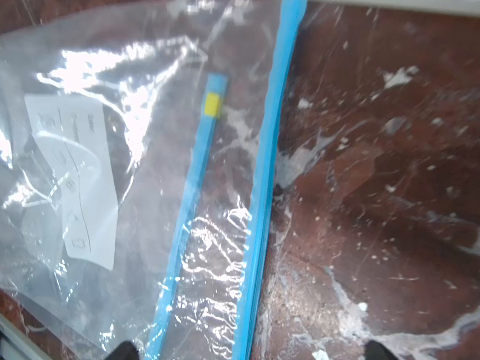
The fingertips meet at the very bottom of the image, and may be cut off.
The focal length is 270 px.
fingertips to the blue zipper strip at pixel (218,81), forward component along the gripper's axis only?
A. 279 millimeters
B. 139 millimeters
B
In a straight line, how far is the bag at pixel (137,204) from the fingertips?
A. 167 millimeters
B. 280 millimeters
A
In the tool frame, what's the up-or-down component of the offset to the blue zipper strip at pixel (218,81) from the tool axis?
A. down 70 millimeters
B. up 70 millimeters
B
